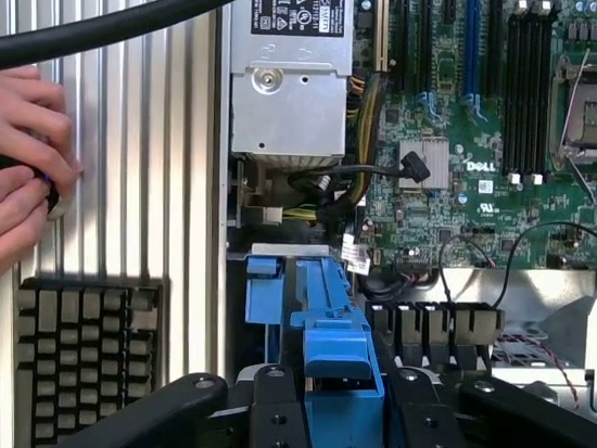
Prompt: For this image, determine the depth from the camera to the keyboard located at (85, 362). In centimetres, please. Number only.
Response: 37.8

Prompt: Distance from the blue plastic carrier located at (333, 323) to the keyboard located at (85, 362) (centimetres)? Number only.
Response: 33.1

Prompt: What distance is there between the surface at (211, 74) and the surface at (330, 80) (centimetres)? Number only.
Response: 20.1

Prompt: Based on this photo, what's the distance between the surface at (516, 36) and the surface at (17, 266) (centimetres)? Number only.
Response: 51.2

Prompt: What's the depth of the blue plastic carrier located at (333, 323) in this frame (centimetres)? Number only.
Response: 13.3

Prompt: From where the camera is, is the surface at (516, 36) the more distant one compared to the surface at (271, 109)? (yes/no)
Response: yes

